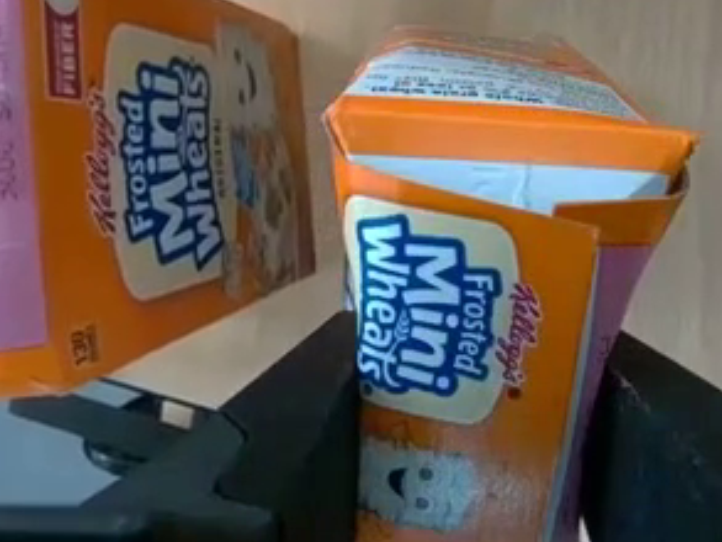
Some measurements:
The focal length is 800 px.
At what distance from the camera does the spot at pixel [87, 370] appear, in centimeters? A rough figure will do. Format: JSON
Answer: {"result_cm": 13}
Tell me which of the spot at pixel [124, 8] and the spot at pixel [326, 360] is more distant from the lens. Format: JSON
Answer: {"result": "spot at pixel [124, 8]"}
Which one is less deep in the scene, the spot at pixel [178, 447] or the spot at pixel [486, 521]? Format: JSON
Answer: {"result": "spot at pixel [178, 447]"}
What's the depth of the spot at pixel [585, 439] in this frame, in centimeters? A rough figure will do. Format: JSON
Answer: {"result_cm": 9}
